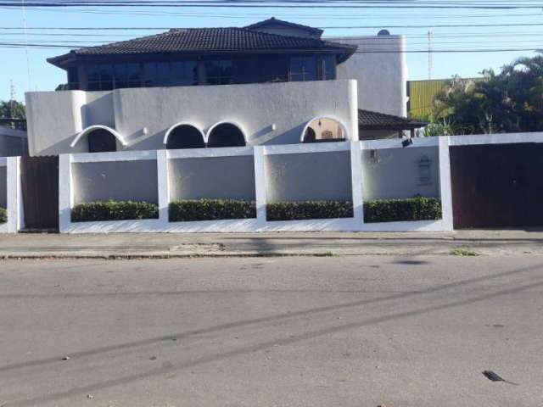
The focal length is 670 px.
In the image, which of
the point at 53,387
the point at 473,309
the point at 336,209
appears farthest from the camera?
the point at 336,209

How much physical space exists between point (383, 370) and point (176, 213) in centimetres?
1153

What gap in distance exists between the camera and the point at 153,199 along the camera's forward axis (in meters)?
17.4

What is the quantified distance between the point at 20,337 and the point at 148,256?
21.2ft

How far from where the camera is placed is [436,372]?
5.96m

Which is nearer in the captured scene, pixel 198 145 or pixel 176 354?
pixel 176 354

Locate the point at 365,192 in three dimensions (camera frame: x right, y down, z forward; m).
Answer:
(2.38, -0.29, 17.11)

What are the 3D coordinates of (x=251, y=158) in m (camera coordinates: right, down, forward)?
(-0.51, -1.14, 17.20)

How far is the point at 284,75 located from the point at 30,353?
739 inches

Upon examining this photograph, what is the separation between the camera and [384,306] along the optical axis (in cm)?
852

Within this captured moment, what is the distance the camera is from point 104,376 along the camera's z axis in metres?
5.97

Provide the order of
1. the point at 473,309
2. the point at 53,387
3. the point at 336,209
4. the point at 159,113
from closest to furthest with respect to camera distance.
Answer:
the point at 53,387 → the point at 473,309 → the point at 336,209 → the point at 159,113

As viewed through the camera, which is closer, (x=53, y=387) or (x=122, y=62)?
(x=53, y=387)

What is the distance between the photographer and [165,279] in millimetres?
10719

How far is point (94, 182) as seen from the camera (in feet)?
57.6

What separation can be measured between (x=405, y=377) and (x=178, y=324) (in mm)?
2942

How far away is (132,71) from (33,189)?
8089mm

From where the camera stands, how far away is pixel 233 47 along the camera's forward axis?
23.7 meters

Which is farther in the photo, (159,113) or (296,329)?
(159,113)

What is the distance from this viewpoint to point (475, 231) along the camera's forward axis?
16.5m

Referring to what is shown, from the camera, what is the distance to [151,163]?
1741 centimetres

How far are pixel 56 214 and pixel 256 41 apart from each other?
10623 mm

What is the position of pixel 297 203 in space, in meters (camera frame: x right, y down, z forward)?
(0.65, -0.01, 16.91)
